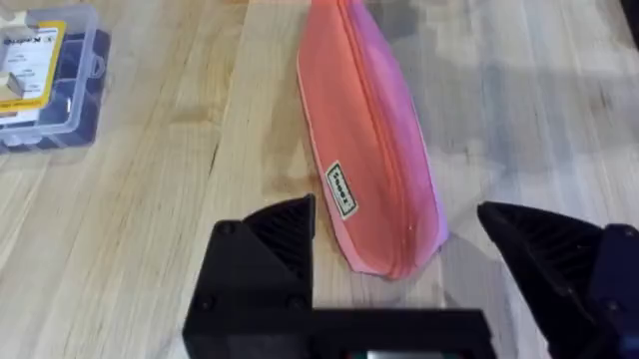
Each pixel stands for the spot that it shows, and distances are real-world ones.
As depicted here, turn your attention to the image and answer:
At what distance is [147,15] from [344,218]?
309 millimetres

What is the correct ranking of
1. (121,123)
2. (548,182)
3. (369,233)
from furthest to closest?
(121,123), (548,182), (369,233)

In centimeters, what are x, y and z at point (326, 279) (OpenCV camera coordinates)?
(0.7, 7.0, 26.3)

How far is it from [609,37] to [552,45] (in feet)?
0.189

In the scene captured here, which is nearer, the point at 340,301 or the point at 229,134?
the point at 340,301

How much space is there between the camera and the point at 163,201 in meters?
0.290

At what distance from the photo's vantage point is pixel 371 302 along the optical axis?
0.257m

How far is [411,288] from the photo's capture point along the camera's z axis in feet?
0.854

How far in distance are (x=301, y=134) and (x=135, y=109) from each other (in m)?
0.152

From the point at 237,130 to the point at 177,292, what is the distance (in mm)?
140

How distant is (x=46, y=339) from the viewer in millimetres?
250

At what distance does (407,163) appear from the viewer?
197mm

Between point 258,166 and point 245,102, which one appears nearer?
point 258,166

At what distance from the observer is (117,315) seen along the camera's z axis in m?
0.255

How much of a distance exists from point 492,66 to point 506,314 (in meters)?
0.223

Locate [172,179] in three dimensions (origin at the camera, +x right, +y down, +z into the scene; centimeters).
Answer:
(-11.8, -0.3, 29.8)

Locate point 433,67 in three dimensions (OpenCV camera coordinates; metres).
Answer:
(0.110, -0.109, 0.342)

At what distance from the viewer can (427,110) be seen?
12.70 inches

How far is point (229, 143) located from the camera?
0.312 metres

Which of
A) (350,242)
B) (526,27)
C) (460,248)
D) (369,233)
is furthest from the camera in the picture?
(526,27)

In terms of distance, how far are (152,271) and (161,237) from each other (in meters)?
0.026

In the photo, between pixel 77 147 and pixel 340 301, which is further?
pixel 77 147

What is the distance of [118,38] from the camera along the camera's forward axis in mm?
364
